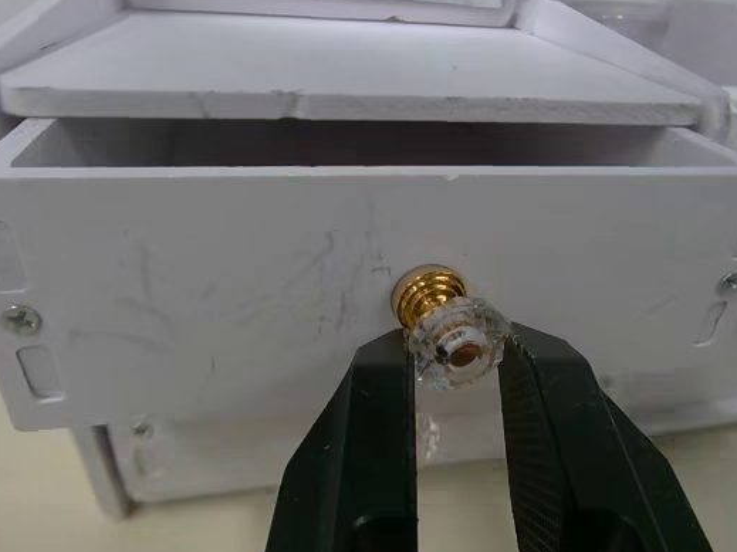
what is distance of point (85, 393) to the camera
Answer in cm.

9.5 cm.

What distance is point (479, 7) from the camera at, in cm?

Its depth is about 23.2 cm.

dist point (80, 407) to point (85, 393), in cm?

The distance is about 0.3 cm.

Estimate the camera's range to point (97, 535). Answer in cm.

It's about 15.9 cm away.

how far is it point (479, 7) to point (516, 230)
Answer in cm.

Somewhere around 17.8 cm.

